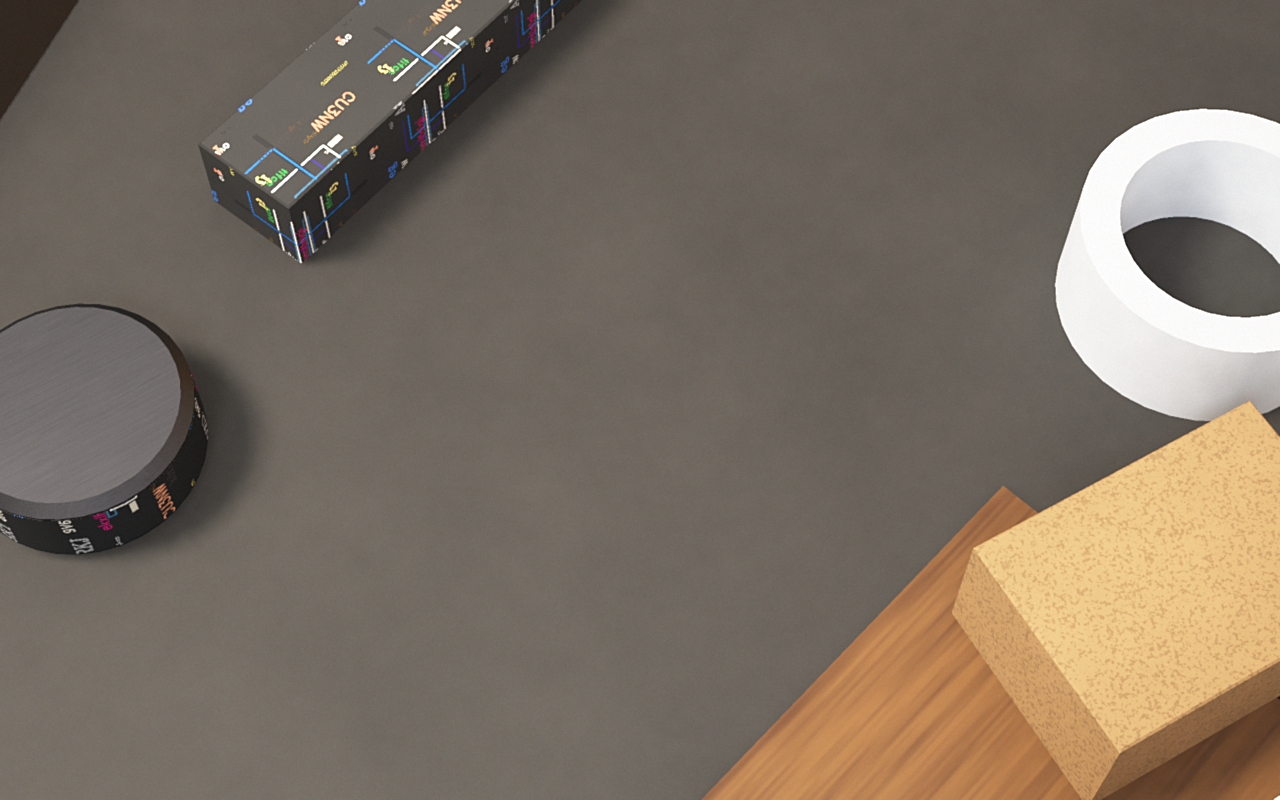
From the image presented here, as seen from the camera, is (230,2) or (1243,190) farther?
(230,2)

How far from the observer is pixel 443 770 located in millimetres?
678

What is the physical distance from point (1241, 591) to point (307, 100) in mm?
375

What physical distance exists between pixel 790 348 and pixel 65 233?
10.89 inches

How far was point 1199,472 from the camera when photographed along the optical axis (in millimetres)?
673

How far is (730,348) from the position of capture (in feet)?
2.49

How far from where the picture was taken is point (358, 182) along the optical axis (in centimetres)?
77.5

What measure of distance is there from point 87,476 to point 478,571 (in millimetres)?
135

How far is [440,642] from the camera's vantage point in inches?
27.57

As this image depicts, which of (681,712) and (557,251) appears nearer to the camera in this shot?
(681,712)

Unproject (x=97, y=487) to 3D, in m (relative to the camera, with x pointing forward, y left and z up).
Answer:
(0.689, 0.181, -0.029)

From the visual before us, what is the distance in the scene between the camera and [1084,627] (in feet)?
2.12

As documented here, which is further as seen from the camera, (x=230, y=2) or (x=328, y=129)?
(x=230, y=2)

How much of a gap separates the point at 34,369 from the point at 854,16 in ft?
1.15

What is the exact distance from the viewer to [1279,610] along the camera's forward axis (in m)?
0.65

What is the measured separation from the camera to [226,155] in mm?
755

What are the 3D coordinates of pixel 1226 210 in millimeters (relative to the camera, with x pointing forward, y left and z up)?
(781, -221, 71)

